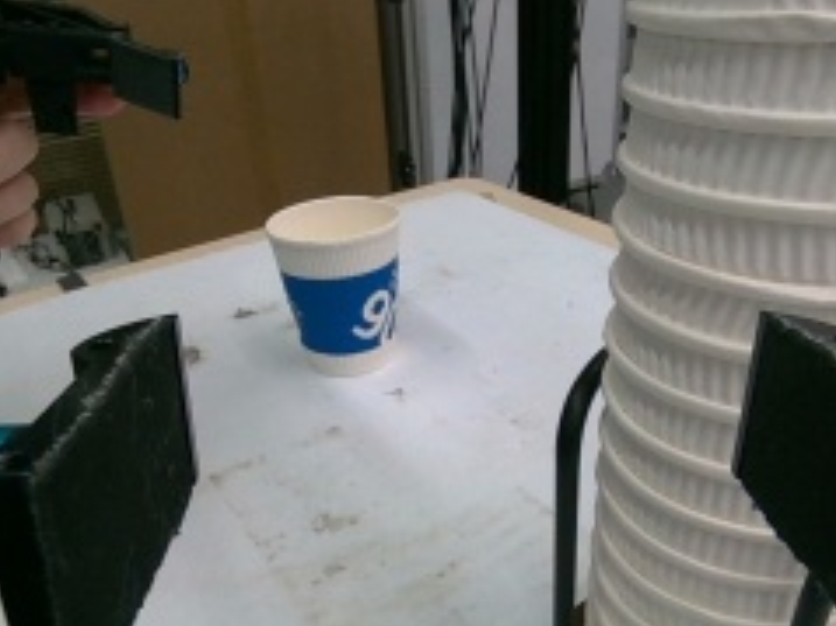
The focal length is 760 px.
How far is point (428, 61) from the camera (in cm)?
202.0
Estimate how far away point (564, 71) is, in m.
1.527
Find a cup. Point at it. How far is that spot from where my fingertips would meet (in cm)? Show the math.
Where the fingertips would meet: pixel (465, 445), depth ~ 11.2 cm
Cup: pixel (337, 288), depth ~ 43.9 cm
Ahead = object depth - fingertip depth = 43.9 - 11.2 = 32.7 cm
Right of the fingertips ~ -4.8 cm
Down from the fingertips ~ -7.1 cm
Total distance = sqrt(ahead**2 + right**2 + down**2) = sqrt(32.7**2 + (-4.8)**2 + (-7.1)**2) = 33.8 cm
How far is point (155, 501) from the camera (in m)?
0.095
